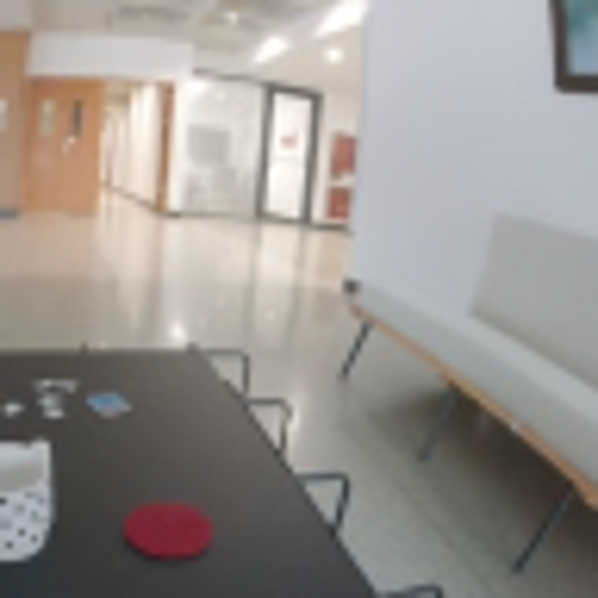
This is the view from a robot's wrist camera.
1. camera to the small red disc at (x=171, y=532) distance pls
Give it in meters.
That's 0.489m.
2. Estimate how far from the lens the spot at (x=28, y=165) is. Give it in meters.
6.729m from the camera.
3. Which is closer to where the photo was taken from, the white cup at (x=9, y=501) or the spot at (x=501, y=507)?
The white cup at (x=9, y=501) is closest.
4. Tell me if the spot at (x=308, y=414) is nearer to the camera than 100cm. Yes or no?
no
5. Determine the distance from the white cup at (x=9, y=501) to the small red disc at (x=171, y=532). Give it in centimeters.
Approximately 17.4cm.
